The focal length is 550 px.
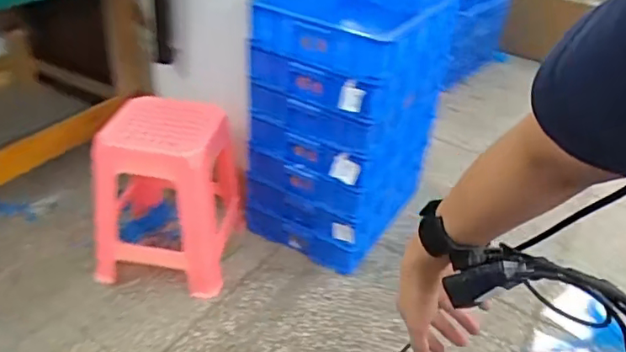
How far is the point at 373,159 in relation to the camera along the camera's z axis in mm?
1199

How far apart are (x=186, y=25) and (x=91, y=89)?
1.922 ft

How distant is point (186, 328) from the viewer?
1309 millimetres

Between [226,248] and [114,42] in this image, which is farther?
[114,42]

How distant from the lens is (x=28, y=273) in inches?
54.84

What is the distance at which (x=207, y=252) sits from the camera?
4.411 feet

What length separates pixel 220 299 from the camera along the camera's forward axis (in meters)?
1.345

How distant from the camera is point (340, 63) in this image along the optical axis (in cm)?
105.3

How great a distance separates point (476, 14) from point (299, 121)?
51.3 centimetres

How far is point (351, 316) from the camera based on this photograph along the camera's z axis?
4.328 ft

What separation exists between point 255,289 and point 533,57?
1.034 metres

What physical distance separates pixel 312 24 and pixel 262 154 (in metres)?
0.387

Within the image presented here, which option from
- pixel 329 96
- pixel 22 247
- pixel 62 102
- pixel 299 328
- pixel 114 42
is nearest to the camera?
pixel 329 96

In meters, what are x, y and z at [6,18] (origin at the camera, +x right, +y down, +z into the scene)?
(-1.016, -0.522, 1.830)

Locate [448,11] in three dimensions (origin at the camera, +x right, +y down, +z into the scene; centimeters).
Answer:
(28.3, -34.5, 116.0)

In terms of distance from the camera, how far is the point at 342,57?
1042mm

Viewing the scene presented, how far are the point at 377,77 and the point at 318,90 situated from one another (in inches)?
5.03

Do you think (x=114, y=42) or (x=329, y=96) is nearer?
(x=329, y=96)

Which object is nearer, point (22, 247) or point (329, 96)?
point (329, 96)

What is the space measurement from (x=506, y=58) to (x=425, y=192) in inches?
18.85

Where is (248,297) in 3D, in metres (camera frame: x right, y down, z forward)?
(-0.158, 0.298, 1.354)

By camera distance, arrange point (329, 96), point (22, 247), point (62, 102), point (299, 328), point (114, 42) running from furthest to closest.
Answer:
1. point (62, 102)
2. point (114, 42)
3. point (22, 247)
4. point (299, 328)
5. point (329, 96)

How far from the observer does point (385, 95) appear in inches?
43.58
